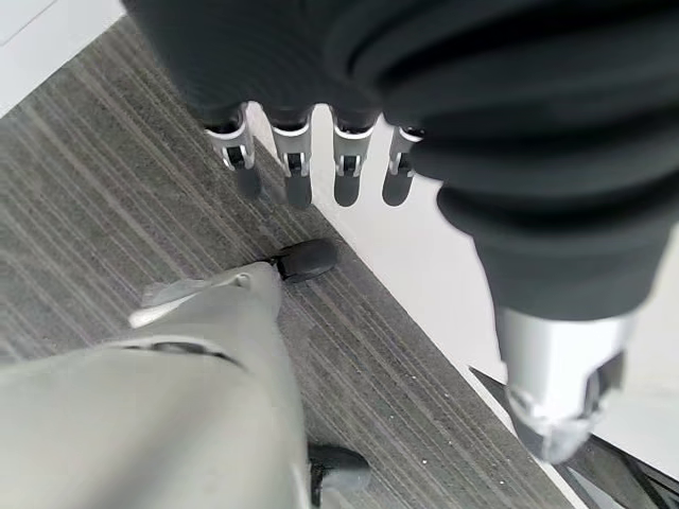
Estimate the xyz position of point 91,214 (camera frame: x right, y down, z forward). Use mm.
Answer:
(-437, -100, 571)

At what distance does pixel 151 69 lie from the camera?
577 millimetres

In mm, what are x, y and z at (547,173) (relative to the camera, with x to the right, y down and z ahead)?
(29, -14, 47)

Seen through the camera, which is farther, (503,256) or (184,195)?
(184,195)

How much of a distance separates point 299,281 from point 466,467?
0.48 m

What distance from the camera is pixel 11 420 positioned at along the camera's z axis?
0.374ft

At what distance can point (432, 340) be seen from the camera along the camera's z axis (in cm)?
63.0

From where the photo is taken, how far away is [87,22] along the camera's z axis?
536 mm

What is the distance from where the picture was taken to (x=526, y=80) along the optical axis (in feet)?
0.13

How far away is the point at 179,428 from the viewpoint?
0.13 metres

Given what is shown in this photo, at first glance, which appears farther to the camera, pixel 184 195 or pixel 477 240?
pixel 184 195

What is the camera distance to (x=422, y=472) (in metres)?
0.63

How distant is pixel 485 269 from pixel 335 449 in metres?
0.64

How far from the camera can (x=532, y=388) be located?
0.07 m

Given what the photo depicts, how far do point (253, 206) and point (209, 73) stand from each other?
0.56 metres

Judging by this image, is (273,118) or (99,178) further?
(99,178)
